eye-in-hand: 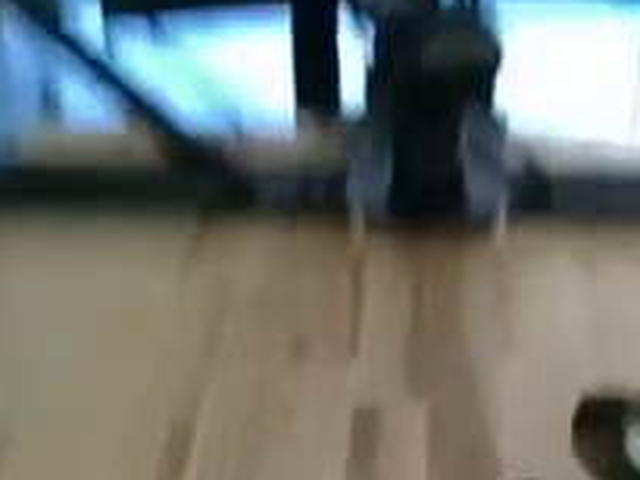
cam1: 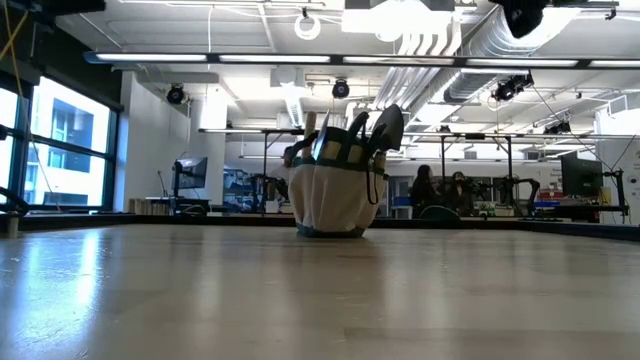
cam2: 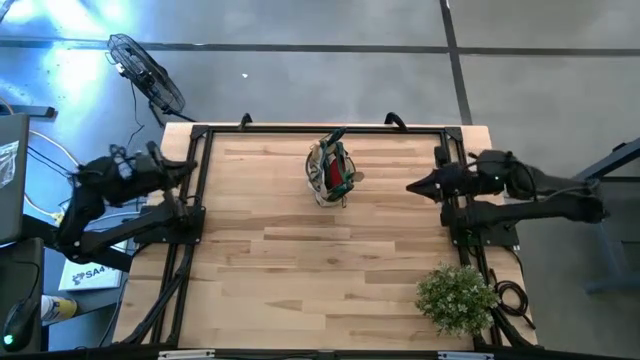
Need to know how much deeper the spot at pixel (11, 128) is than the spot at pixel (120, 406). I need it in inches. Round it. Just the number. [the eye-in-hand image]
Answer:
12
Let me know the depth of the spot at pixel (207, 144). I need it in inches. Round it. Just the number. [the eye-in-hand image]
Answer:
31
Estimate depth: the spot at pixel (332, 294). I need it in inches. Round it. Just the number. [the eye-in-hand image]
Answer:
28
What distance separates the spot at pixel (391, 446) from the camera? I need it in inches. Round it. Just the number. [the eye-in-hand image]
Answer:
22
